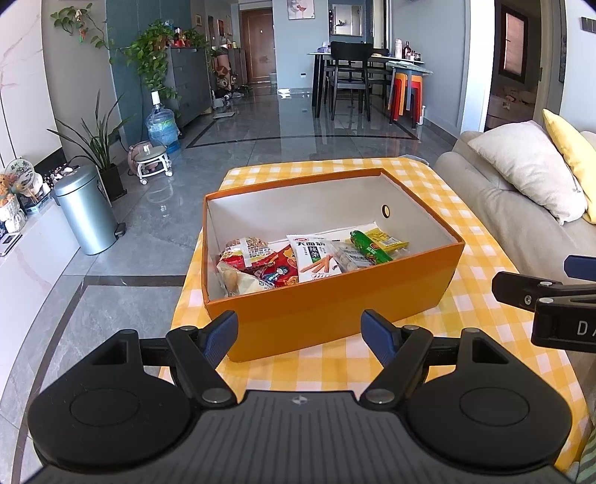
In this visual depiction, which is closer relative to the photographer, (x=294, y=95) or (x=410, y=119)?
(x=410, y=119)

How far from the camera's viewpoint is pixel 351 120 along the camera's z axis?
2.698 meters

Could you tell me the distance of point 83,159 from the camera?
1338mm

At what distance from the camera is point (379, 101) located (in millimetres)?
3470

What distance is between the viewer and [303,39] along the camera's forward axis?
364.5 cm

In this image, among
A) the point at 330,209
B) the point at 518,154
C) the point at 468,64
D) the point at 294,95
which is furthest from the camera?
the point at 294,95

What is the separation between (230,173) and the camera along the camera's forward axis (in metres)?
0.720

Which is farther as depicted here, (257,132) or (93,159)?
(257,132)

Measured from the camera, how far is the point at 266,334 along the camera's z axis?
28.0cm

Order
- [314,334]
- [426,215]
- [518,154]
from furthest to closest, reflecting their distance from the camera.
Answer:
[518,154] > [426,215] > [314,334]

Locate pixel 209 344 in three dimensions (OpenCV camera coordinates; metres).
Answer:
(-0.034, 0.036, 0.098)

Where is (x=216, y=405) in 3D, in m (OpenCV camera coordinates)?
(-0.020, 0.037, 0.057)

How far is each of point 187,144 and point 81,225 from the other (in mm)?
1542

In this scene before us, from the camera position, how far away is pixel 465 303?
355 millimetres

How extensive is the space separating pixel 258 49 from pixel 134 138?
4157 millimetres

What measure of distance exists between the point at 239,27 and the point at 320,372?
20.689 ft

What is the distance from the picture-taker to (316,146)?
82.04 inches

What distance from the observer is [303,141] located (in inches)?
85.52

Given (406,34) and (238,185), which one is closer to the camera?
(238,185)

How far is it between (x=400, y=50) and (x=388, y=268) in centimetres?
334.7

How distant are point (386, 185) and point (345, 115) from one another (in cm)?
287.5

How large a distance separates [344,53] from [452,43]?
1086 millimetres

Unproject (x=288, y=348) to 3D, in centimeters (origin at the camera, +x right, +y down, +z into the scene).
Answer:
(-1.2, 11.6, 31.1)
